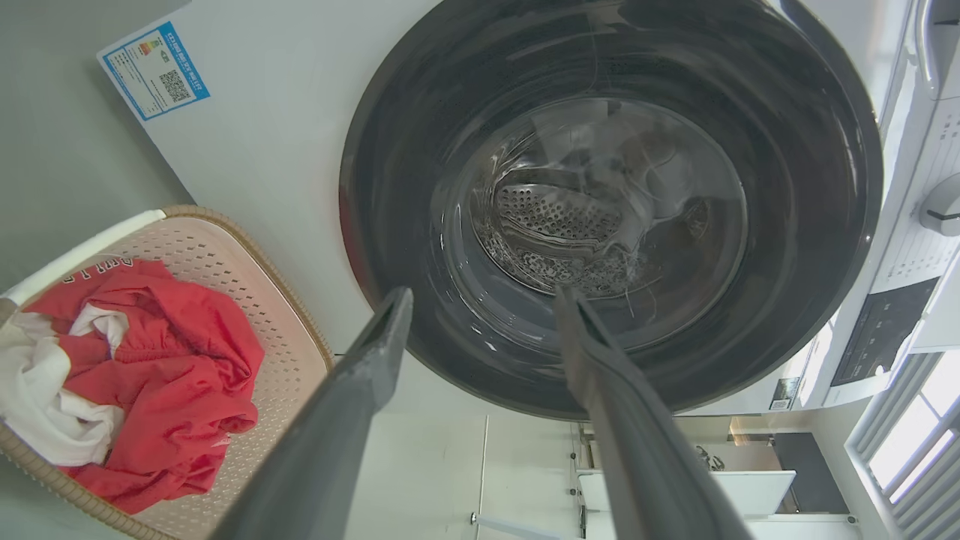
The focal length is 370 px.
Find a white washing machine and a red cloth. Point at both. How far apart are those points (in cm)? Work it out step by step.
White washing machine: at (274, 61), depth: about 31.0 cm
Red cloth: at (178, 373), depth: about 34.0 cm
Difference across the image: about 30.1 cm
Depth difference = 34.0 - 31.0 = 3.0 cm
Total distance = sqrt(difference across the image^2 + depth difference^2) = sqrt(30.1^2 + 3.0^2) = 30.2 cm
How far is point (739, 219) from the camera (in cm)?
31.1
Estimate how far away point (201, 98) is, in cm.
33.9
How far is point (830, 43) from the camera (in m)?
0.234
